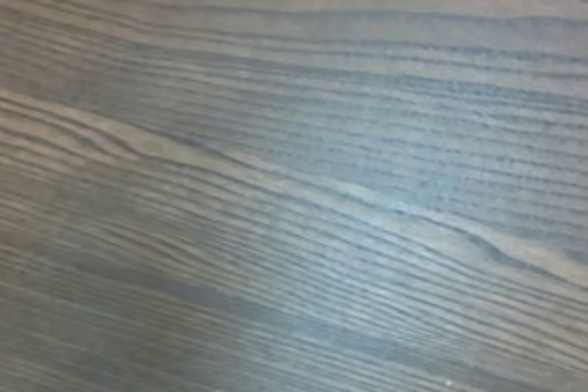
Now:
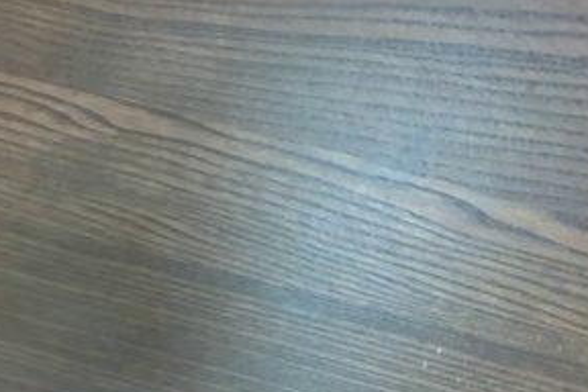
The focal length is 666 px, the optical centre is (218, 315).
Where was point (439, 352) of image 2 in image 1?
[449, 385]
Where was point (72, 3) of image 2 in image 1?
[100, 31]
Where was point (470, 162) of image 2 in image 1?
[485, 199]
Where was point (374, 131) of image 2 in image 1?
[391, 165]
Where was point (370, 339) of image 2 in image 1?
[381, 370]
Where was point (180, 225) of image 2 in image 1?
[197, 251]
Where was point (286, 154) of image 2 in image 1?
[304, 184]
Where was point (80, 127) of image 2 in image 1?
[102, 152]
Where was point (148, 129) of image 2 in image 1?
[168, 156]
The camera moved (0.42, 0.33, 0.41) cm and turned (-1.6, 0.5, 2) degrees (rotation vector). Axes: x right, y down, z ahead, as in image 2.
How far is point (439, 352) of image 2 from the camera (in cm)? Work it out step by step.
Same point in image 1: (449, 385)
Lens distortion: small
Corrected for the turn = (449, 385) rotated by (1.6, -0.5, -2) degrees = (444, 358)
Shift in y = 358 − 352 = 6 px, too small to triangulate
Depth ≈ 35.5 cm
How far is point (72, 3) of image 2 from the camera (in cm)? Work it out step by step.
Same point in image 1: (100, 31)
Lens distortion: small
Corrected for the turn = (100, 31) rotated by (1.6, -0.5, -2) degrees = (82, 13)
Shift in x = 82 − 72 = 10 px
Pixels from centre = 82 − 218 = -136 px
Depth = (focal length × move right − pixels from centre × move ahead) / shift = (666 × 0.42 − (-136) × 0.41) / 10 = (279.72 − (-55.76)) / 10 = 335.48 / 10 = 33.5 cm
